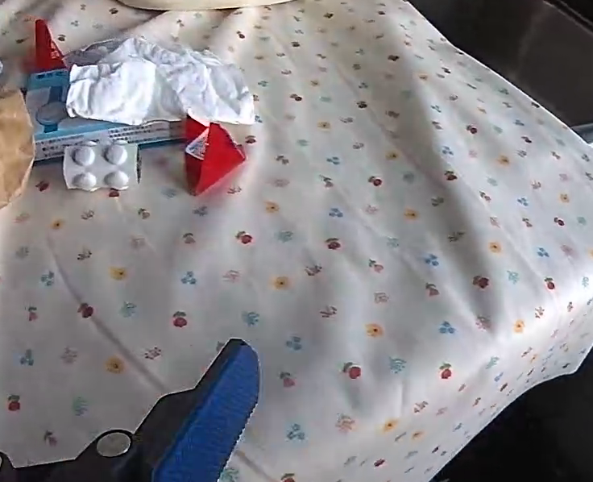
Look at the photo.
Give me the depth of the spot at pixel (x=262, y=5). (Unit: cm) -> Around 40.3 cm.
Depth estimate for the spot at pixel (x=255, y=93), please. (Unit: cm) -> Looks like 33.3 cm.
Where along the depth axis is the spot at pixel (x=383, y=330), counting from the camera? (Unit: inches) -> The camera is 9.0 in from the spot at pixel (x=383, y=330).
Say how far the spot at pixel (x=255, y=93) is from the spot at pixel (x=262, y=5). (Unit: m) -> Around 0.125 m.
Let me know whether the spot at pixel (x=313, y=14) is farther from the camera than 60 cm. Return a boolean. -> false
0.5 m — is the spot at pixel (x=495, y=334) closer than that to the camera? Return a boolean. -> true
